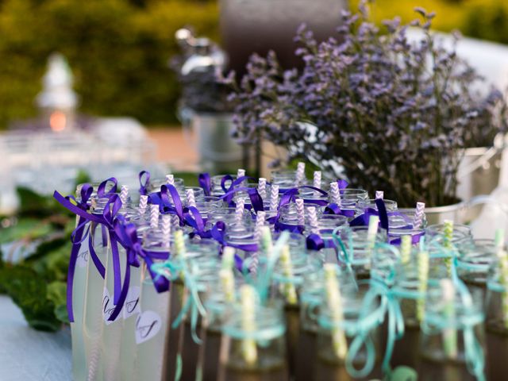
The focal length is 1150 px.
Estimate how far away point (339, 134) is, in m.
1.484
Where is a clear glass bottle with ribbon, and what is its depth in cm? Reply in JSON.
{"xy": [410, 305], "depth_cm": 96.6}
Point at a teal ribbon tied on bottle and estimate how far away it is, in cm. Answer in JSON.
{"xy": [359, 333], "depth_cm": 90.9}
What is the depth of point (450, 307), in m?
0.892
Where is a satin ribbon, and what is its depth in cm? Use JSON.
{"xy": [80, 228], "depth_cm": 119.5}
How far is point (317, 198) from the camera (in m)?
1.199
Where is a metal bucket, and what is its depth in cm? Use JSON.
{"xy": [214, 141], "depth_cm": 225.1}
